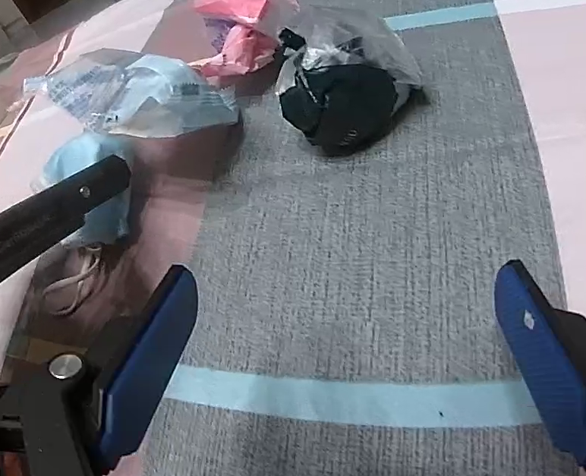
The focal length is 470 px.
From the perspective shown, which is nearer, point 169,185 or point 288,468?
point 288,468

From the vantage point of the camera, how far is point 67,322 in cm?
22.6

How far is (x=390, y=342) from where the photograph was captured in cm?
15.8

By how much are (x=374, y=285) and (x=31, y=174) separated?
11.41 inches

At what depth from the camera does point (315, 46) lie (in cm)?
18.0

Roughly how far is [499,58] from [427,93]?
4.2 cm

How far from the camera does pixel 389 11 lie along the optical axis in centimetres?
25.6

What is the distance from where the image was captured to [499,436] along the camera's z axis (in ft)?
0.415

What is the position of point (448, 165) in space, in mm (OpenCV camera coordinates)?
(64, -29, 185)

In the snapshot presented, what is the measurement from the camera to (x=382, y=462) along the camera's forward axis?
13.8cm

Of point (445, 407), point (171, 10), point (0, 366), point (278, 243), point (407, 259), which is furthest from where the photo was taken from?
point (171, 10)

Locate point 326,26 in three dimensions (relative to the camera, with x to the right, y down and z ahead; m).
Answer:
(0.013, -0.090, 0.185)

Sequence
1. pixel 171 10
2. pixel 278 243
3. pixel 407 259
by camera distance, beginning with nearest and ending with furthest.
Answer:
1. pixel 407 259
2. pixel 278 243
3. pixel 171 10

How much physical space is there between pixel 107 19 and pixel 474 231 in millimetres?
452

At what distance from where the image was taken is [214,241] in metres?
0.215

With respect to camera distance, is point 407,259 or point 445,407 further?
point 407,259

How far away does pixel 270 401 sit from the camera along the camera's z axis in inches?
6.47

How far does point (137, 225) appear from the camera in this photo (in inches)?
9.52

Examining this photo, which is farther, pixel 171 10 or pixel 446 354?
pixel 171 10

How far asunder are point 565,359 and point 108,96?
0.740 ft

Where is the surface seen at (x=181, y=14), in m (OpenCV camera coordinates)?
(-0.103, -0.191, 0.370)

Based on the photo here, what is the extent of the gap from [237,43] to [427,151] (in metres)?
0.119

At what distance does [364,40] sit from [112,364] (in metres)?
0.159
